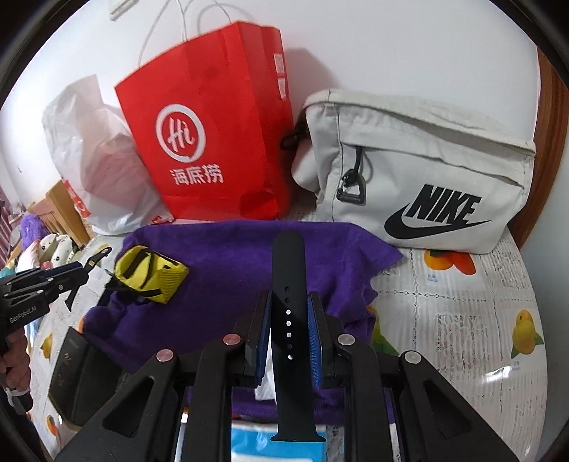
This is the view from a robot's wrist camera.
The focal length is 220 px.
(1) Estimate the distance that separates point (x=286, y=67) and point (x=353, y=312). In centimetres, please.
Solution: About 33.3 centimetres apart.
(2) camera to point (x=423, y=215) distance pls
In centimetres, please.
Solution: Somewhere near 20.7 centimetres.
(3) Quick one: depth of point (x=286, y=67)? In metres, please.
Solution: Roughly 0.251 metres.
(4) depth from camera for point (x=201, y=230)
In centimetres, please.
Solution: About 28.4 centimetres.
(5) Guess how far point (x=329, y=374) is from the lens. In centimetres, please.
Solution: It's about 6.3 centimetres away.
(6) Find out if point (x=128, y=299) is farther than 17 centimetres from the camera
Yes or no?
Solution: Yes.
